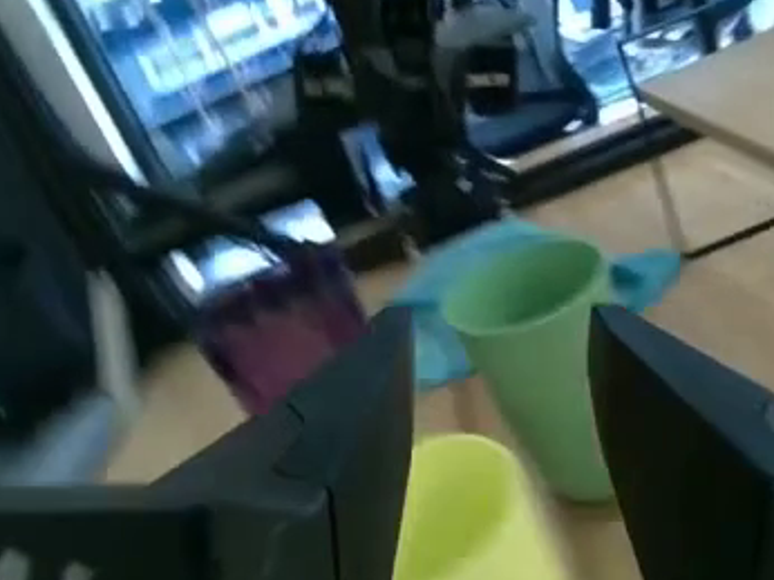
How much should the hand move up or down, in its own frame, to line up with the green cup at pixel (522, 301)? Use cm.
down by 13.6

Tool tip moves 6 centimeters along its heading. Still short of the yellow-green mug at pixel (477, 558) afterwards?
Yes.

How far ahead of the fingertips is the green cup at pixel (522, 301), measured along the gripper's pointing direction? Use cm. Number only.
26.9

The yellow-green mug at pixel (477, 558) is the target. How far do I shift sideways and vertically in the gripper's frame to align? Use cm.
right by 0.1 / down by 15.6

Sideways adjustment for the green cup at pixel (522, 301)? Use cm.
right by 3.3

